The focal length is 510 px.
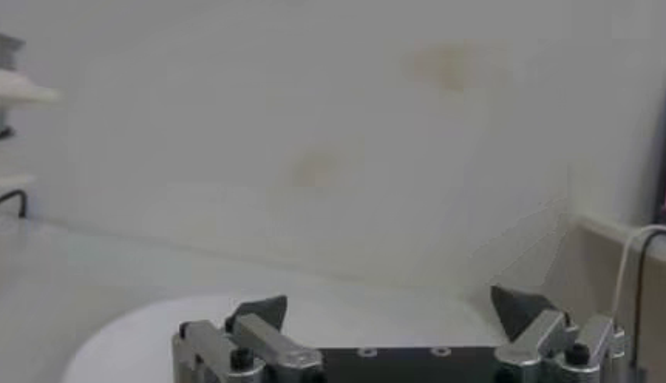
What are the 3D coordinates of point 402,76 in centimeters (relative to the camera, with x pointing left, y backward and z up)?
(-9.8, -70.3, 16.1)

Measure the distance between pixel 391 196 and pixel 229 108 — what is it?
253 mm

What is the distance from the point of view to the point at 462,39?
0.703 m

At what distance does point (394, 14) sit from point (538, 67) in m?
0.223

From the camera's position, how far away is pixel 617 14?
0.713 meters

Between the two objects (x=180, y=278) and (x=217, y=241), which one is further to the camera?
(x=217, y=241)

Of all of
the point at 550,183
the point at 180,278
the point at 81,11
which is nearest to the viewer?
the point at 180,278

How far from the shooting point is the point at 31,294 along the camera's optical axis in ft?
1.605

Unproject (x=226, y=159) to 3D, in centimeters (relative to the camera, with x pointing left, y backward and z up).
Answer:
(14.3, -70.0, 4.3)

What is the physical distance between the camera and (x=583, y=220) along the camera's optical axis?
71.9cm

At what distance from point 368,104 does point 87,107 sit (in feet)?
1.212

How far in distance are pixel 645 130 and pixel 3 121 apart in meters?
0.799

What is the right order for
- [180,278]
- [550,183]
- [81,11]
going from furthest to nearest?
[550,183]
[81,11]
[180,278]

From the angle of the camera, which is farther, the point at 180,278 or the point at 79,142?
the point at 79,142

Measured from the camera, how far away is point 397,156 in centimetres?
71.6

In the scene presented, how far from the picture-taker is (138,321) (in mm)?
423

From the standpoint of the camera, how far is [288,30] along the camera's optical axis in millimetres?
687

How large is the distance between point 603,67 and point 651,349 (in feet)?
1.349

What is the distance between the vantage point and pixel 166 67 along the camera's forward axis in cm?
68.3

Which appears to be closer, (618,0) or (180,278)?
(180,278)

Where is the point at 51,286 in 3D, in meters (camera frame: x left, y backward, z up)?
(0.271, -0.511, -0.092)

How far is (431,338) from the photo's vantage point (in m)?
0.560

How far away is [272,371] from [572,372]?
0.089 metres
